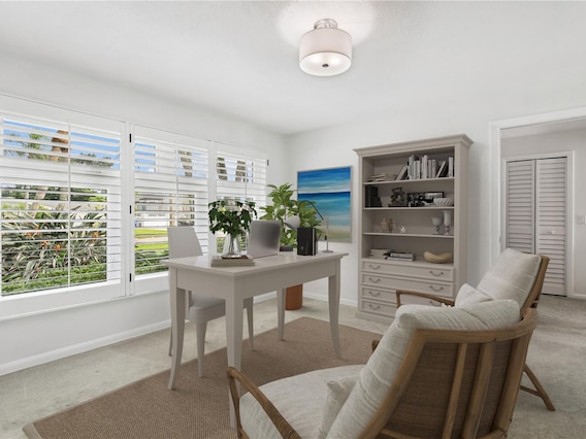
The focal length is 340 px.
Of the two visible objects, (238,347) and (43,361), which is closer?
(238,347)

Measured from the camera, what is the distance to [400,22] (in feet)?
7.65

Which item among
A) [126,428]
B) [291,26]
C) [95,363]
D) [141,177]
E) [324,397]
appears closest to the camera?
[324,397]

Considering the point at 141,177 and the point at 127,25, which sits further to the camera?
the point at 141,177

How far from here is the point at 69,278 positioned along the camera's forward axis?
309 cm

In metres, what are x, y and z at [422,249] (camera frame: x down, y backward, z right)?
(0.37, -4.22, 1.60)

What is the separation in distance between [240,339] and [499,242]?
3067 millimetres

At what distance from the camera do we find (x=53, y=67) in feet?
9.97

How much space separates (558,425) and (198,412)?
2.17 meters

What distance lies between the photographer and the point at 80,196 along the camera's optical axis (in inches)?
125

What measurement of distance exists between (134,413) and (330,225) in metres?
3.45

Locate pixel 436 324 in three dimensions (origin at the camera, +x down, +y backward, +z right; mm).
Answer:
(264, -863, 363)

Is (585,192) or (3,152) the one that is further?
(585,192)

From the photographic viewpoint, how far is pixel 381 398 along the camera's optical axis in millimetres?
880

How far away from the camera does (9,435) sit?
1.96 metres

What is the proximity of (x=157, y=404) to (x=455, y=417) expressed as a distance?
197cm

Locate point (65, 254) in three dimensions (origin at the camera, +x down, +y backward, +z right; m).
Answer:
(0.30, -3.05, -2.01)

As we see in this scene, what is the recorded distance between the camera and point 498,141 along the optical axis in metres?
3.72

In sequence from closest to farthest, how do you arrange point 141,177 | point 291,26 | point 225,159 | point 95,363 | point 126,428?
1. point 126,428
2. point 291,26
3. point 95,363
4. point 141,177
5. point 225,159

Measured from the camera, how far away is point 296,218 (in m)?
3.17

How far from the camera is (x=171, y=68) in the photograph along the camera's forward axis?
309 cm

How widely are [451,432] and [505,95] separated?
3.77 metres

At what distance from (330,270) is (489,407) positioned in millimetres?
1903
